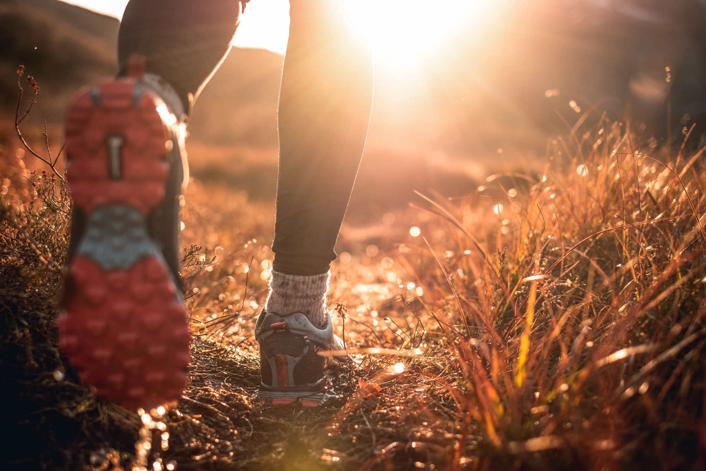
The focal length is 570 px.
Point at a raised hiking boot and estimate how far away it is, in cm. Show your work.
Position in the image: (126, 244)
Endpoints: (129, 405), (132, 60)
Size in the image = sqrt((132 - 129)**2 + (405 - 60)**2) = 345 px
Actual size ~ 29.9 cm
Distance from the camera = focal length * actual size / size in the image = 570 * 29.9 / 345 = 49.4 cm
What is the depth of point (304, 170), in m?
0.669
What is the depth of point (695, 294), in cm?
60.4
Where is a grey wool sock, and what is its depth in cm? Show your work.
Position in the image: (299, 295)
Endpoints: (269, 289), (325, 302)
Size in the image = sqrt((325 - 269)**2 + (302 - 289)**2) = 57 px
Actual size ~ 6.9 cm
Distance from the camera = focal length * actual size / size in the image = 570 * 6.9 / 57 = 69.0 cm
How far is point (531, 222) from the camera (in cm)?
95.1
